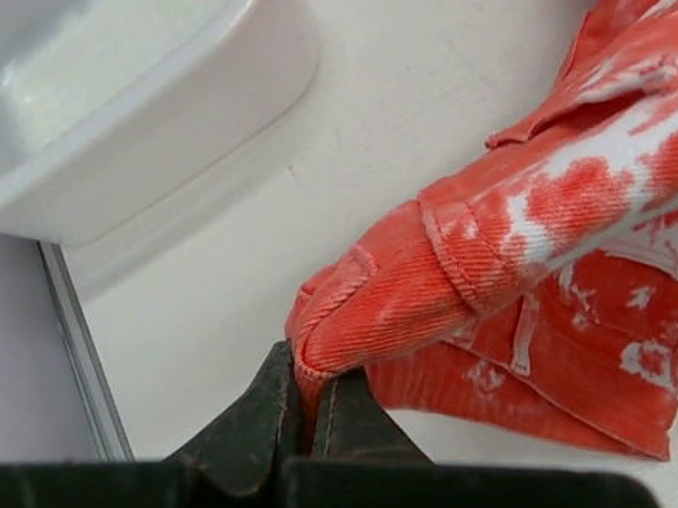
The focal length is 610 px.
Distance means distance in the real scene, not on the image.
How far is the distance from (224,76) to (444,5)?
0.186 m

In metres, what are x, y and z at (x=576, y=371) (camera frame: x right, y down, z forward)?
(0.147, 0.073, 0.369)

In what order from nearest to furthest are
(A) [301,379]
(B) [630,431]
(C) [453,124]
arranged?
(A) [301,379] < (B) [630,431] < (C) [453,124]

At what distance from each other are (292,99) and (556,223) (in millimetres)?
393

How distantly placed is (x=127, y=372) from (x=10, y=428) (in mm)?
92

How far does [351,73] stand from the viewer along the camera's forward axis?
19.02 inches

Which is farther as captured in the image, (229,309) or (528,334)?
(229,309)

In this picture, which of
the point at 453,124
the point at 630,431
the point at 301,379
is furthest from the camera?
the point at 453,124

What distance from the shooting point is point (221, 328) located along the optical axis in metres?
0.469

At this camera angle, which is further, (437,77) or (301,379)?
(437,77)

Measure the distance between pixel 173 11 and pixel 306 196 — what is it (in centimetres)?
22.4

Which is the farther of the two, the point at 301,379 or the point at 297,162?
the point at 297,162

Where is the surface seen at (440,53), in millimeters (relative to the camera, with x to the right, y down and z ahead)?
(76, -150, 463)

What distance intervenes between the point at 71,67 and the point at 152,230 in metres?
0.188

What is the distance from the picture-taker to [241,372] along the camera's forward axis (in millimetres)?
456

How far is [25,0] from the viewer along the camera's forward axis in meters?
0.558

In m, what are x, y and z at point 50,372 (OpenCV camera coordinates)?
(-0.246, 0.101, 0.510)

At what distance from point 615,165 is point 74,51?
1.882ft

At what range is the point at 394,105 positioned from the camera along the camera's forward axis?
1.528 ft

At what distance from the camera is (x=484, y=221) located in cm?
11.5

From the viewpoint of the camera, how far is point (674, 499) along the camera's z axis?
0.351 metres

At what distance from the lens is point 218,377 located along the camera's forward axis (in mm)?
461

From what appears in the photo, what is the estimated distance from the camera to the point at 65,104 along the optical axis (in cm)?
56.3
